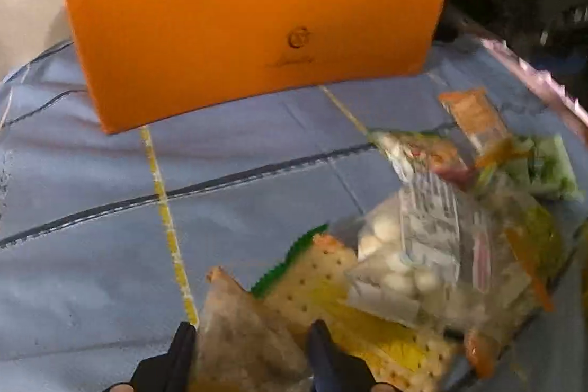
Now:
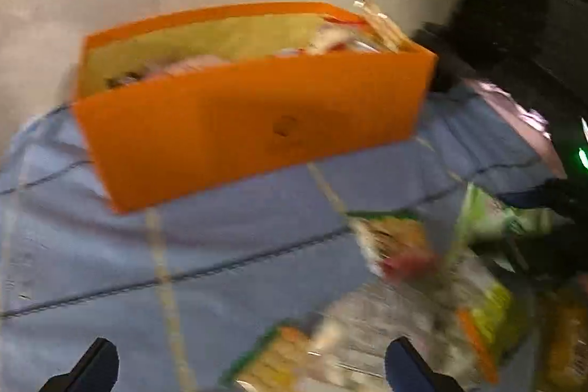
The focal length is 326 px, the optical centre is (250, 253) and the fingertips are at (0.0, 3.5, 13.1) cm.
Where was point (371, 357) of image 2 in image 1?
[440, 255]
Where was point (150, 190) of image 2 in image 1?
[146, 106]
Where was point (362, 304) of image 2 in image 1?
[414, 195]
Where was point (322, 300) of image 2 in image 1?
[354, 211]
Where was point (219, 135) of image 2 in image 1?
[226, 42]
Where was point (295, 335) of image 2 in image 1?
[334, 244]
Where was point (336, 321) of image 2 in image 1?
[387, 215]
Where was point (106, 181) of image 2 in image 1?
[96, 97]
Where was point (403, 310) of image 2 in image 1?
[460, 206]
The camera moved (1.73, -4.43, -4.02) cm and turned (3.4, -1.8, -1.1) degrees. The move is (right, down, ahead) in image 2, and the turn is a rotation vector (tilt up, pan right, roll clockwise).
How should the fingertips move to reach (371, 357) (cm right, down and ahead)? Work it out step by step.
Same point in image 1: (440, 255)
Lens distortion: too large to triangulate
Depth by eye ~ 15.4 cm
Right of the camera ~ 6.2 cm
Down from the camera ~ 5.4 cm
From the fingertips = (right, down, depth) - fingertips = (6.2, 5.4, 15.4) - (0.0, 3.5, 13.1) = (6.2, 1.9, 2.3) cm
If I closed now, would that point be between the fingertips? no
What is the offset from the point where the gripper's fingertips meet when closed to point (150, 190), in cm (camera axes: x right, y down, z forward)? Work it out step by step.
Same point in image 1: (146, 106)
Lens distortion: too large to triangulate
Depth by eye ~ 25.7 cm
Right of the camera ~ -8.2 cm
Down from the camera ~ -5.2 cm
From the fingertips = (right, down, depth) - fingertips = (-8.2, -5.2, 25.7) - (0.0, 3.5, 13.1) = (-8.2, -8.7, 12.6) cm
If I closed now, would that point be between the fingertips? no
